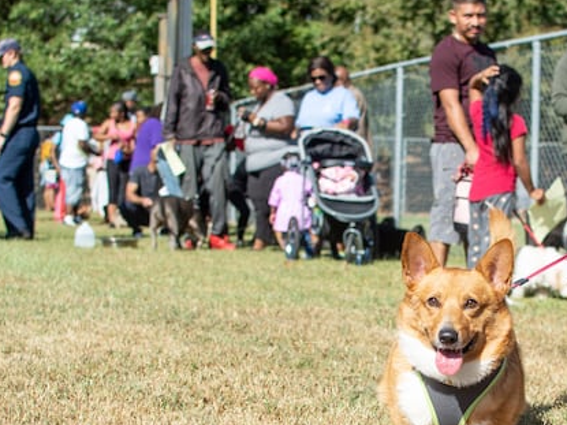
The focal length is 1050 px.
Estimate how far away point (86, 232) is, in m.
12.562
